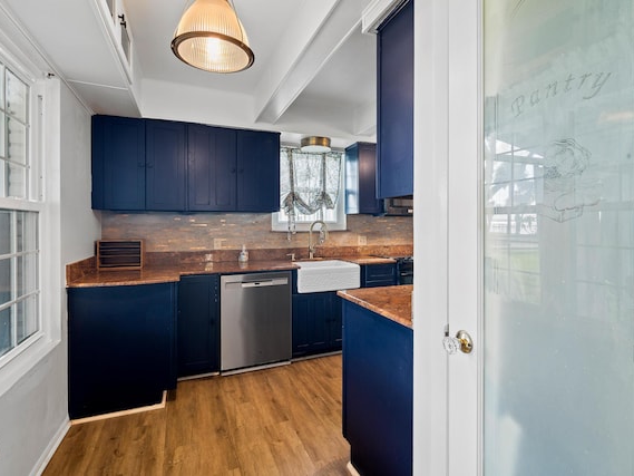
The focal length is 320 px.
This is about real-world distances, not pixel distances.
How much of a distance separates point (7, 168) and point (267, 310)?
77.7 inches

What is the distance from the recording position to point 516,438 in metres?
0.83

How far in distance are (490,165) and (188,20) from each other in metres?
1.36

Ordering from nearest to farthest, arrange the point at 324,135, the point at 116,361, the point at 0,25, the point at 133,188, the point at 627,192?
the point at 627,192 < the point at 0,25 < the point at 116,361 < the point at 133,188 < the point at 324,135

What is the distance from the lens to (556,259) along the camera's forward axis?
0.73 m

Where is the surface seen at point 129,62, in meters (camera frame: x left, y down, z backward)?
(1.24, -1.16, -2.14)

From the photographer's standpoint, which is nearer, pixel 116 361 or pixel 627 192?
pixel 627 192

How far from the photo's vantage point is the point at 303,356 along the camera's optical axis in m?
3.15

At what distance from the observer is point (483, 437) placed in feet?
2.99

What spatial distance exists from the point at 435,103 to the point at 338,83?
2127 millimetres

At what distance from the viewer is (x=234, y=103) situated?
3.14 meters

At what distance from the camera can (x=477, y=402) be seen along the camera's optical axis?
91 centimetres

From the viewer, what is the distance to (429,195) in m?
1.07

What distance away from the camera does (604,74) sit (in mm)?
634

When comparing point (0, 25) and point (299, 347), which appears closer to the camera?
point (0, 25)

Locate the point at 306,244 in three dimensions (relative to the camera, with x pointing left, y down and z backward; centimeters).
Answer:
(12, 8, -377)

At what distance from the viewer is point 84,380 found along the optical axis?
214cm

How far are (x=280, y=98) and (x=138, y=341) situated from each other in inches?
83.2

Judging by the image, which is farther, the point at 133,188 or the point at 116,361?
the point at 133,188

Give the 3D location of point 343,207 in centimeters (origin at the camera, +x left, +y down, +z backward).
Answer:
(-33, -37, -396)

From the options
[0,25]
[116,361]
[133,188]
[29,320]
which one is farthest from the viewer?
[133,188]

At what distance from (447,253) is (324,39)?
143cm

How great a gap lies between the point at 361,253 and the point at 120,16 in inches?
123
